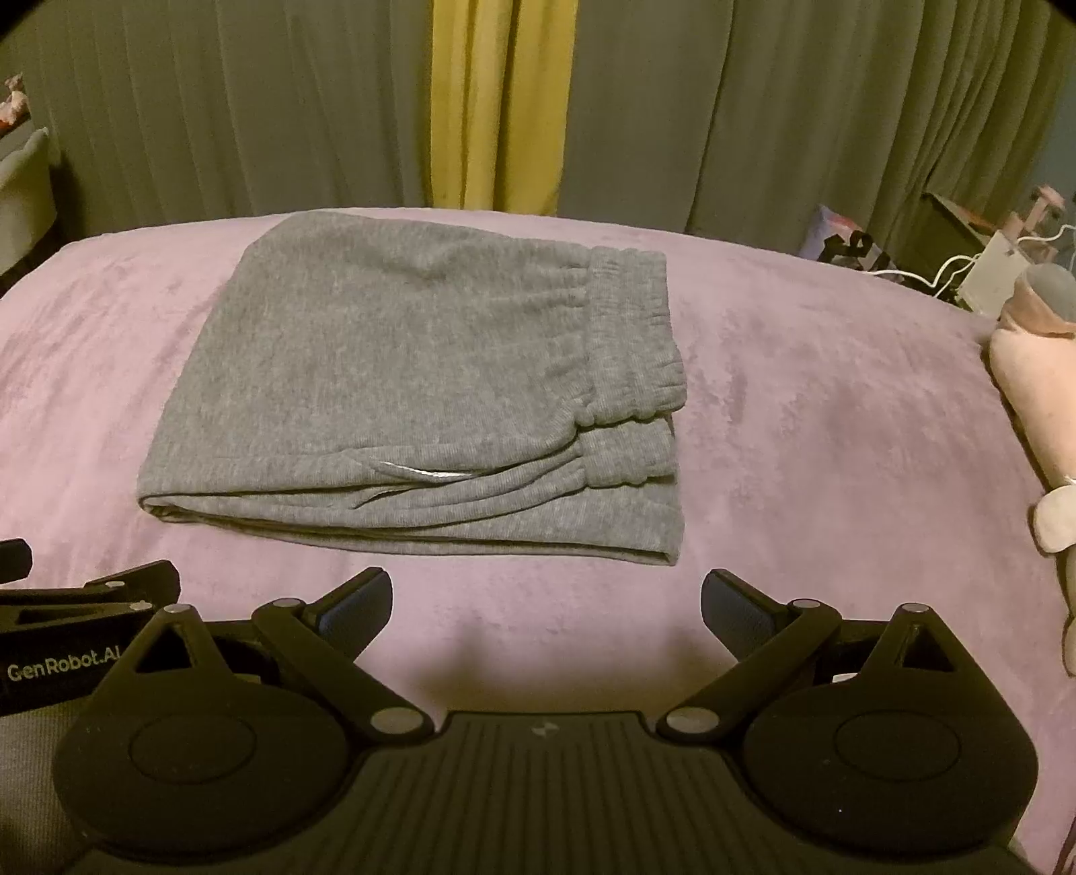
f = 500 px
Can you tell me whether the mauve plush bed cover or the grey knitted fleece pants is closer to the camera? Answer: The grey knitted fleece pants
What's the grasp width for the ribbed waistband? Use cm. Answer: 4.7 cm
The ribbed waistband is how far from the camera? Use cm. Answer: 25.7 cm
